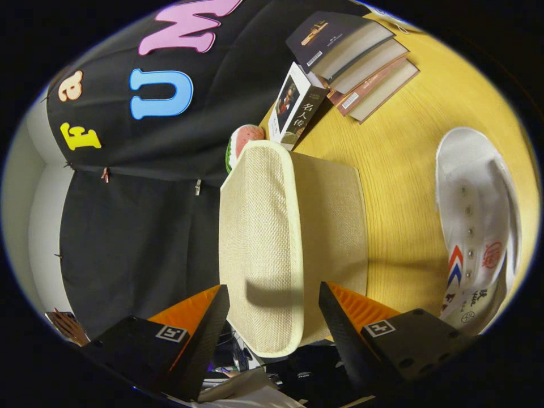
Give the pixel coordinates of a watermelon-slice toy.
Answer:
[243, 141]

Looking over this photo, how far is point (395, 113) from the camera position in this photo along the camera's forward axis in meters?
0.194

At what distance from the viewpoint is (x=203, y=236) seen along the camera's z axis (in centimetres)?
104.1

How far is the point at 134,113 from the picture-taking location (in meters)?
0.578

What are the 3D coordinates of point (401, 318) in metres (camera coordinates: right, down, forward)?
(0.068, 0.068, 0.060)

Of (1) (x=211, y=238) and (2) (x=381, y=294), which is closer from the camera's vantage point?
(2) (x=381, y=294)

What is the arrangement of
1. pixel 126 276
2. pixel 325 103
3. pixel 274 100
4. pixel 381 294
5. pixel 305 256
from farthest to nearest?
pixel 126 276, pixel 274 100, pixel 325 103, pixel 381 294, pixel 305 256

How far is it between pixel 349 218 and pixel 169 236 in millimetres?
1049

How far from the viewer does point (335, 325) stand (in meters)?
0.086

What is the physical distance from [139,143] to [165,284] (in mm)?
922

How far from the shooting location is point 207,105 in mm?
649

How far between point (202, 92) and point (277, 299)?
80.1 cm

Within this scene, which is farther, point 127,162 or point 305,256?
point 127,162

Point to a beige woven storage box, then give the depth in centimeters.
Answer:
(331, 226), 20.2 centimeters

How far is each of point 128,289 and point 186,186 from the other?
0.848 meters

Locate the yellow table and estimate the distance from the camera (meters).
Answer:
(399, 187), 0.202 meters

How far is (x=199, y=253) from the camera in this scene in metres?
1.001

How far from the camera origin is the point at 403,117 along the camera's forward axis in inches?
7.19

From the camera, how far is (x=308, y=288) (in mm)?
165

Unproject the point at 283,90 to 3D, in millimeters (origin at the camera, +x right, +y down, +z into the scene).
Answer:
(27, -333, 390)
